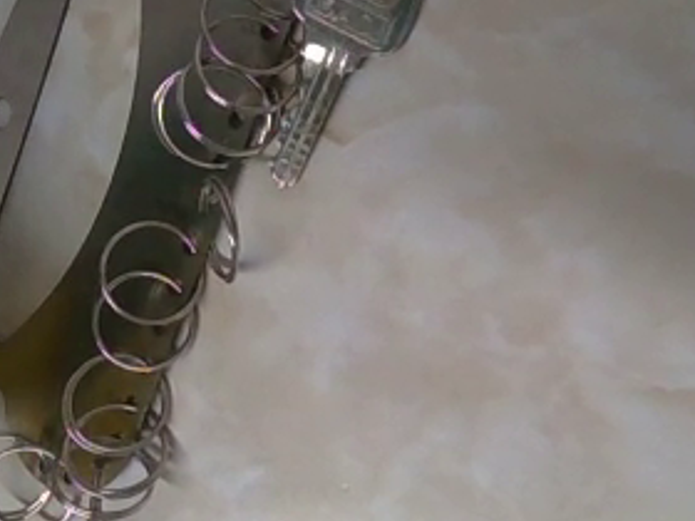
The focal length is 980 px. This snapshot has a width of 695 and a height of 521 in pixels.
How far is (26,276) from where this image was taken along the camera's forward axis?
251 mm

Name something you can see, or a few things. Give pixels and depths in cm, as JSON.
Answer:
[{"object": "silver key", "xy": [343, 33], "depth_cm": 20.2}]

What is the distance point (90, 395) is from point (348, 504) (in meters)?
0.07

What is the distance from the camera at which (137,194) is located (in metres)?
0.23

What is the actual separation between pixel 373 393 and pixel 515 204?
49 mm

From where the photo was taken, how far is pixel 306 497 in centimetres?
20.9

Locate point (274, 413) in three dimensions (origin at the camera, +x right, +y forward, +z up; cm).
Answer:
(-1.6, 21.4, -3.3)

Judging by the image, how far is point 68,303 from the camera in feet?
0.80

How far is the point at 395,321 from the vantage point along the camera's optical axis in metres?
0.20

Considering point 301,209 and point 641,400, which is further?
point 301,209

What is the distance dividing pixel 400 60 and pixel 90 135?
8.3 cm

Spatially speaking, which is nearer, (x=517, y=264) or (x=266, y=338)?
(x=517, y=264)

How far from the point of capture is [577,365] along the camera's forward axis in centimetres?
18.0

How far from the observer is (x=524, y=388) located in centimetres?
18.5

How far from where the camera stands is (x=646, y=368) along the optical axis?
17.4cm

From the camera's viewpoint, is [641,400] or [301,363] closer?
[641,400]

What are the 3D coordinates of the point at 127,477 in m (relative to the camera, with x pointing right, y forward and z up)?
(-0.051, 0.233, -0.051)

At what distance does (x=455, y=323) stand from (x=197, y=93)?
8.0 cm
